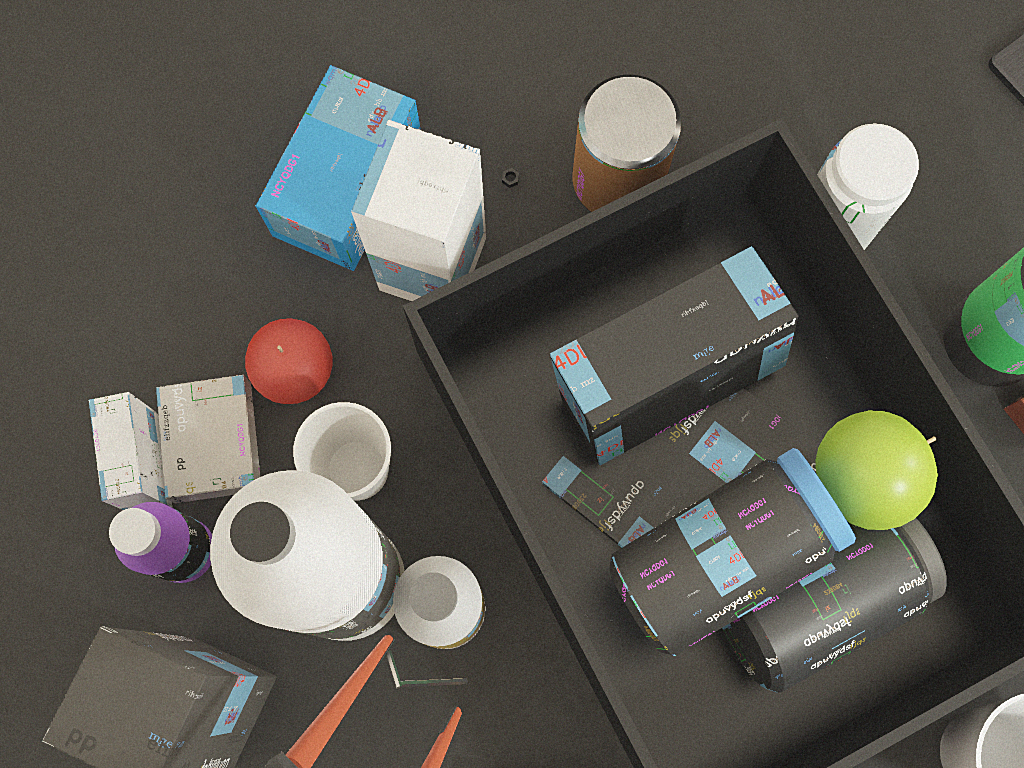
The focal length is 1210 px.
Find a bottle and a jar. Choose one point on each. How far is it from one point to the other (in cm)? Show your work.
Bottle: pixel (304, 558), depth: about 63.2 cm
Jar: pixel (729, 552), depth: about 74.8 cm
Gap across the image: about 24.2 cm
Depth gap = 74.8 - 63.2 = 11.6 cm
Distance = sqrt(gap across the image^2 + depth gap^2) = sqrt(24.2^2 + 11.6^2) = 26.8 cm
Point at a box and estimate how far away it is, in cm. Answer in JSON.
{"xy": [158, 703], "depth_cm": 68.4}
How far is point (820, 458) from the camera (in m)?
0.799
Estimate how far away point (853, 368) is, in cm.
93.8
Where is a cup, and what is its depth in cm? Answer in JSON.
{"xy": [345, 448], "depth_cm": 92.4}
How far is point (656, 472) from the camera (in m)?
0.910
